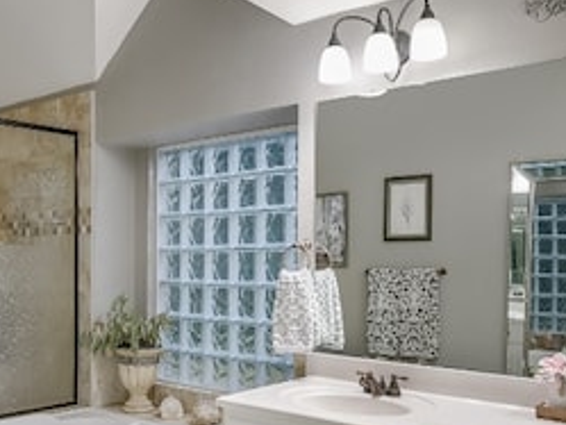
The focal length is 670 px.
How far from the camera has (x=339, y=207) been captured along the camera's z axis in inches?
106

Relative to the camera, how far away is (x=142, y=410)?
3440 mm

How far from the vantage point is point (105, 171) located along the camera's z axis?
370cm

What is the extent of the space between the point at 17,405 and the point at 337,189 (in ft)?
6.97

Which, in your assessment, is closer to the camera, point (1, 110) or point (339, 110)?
point (339, 110)

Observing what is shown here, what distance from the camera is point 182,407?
3388mm

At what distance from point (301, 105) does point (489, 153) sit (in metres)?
0.86

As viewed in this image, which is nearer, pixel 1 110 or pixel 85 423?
pixel 85 423

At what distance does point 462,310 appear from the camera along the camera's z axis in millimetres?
2316

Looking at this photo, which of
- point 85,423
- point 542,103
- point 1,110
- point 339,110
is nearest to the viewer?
point 542,103

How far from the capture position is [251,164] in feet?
11.2

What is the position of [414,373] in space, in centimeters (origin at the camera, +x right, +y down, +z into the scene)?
(48, 60, 240)

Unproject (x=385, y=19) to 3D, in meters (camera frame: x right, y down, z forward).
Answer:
(0.39, -0.72, 2.56)

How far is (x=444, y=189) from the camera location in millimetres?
2394

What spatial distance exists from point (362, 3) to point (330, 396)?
149 cm

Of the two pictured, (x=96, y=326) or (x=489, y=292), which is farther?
(x=96, y=326)

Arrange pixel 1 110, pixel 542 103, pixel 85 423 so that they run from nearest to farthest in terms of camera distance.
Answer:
pixel 542 103 → pixel 85 423 → pixel 1 110

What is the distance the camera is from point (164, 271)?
3782 mm

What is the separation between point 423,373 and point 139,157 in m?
2.19

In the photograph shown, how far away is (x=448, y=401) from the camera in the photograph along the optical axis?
2.20 m

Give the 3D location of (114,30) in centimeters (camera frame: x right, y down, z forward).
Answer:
(-84, -91, 341)

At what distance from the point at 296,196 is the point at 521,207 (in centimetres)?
110

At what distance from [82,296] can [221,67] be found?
150 centimetres
